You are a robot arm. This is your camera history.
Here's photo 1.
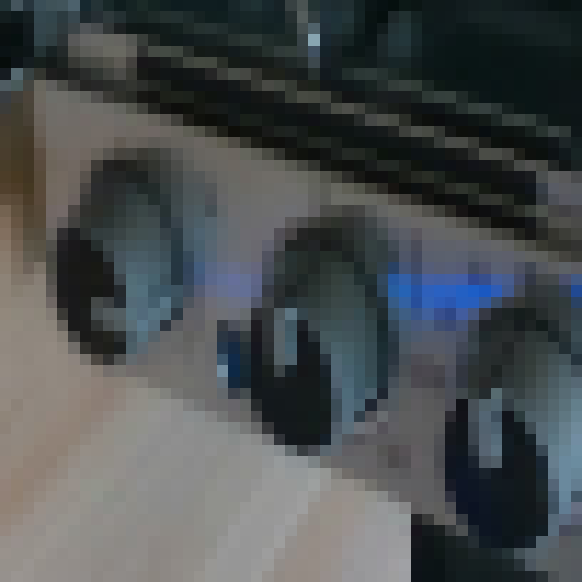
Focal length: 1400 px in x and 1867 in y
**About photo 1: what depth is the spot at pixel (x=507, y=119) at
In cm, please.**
About 34.7 centimeters.

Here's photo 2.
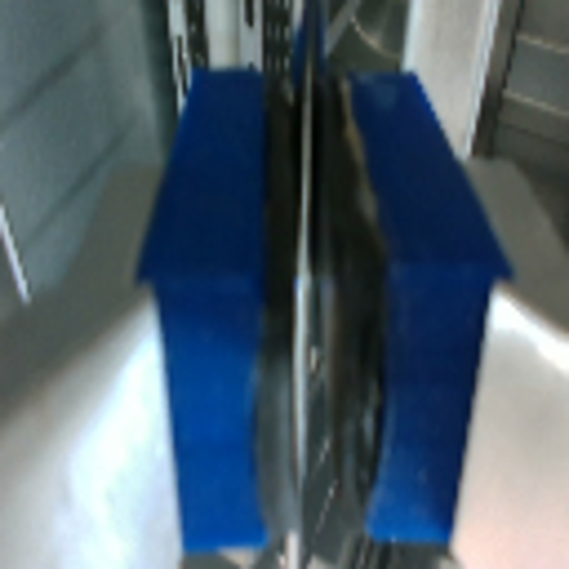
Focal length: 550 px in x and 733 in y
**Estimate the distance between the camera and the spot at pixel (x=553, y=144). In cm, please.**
About 26.8 centimeters.

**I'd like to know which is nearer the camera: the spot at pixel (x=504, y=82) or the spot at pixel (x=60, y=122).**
The spot at pixel (x=60, y=122).

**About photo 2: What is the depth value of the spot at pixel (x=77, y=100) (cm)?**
About 16.7 centimeters.

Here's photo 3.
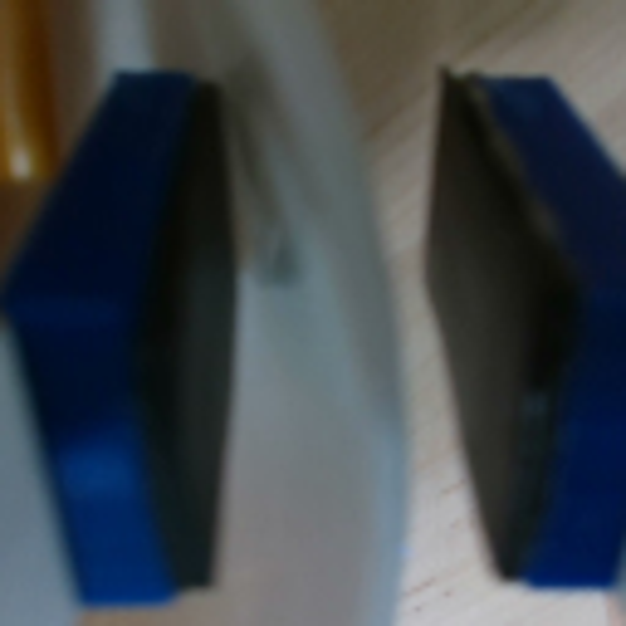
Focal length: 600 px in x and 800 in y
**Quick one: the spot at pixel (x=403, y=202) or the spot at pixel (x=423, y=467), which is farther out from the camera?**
The spot at pixel (x=423, y=467).

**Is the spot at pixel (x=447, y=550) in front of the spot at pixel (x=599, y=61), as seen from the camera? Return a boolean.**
False

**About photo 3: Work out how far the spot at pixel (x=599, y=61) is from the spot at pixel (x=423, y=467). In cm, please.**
About 6.0 centimeters.

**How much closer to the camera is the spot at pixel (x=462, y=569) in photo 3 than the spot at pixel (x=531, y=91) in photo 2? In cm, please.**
14.3 centimeters.

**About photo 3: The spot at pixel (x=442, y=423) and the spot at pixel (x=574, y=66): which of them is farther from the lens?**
The spot at pixel (x=442, y=423).

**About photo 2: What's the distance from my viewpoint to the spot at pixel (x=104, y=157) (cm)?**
About 17.8 centimeters.

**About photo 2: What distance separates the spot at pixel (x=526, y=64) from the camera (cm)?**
About 27.2 centimeters.

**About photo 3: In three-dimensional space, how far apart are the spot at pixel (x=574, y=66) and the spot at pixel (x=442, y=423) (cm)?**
About 5.0 centimeters.

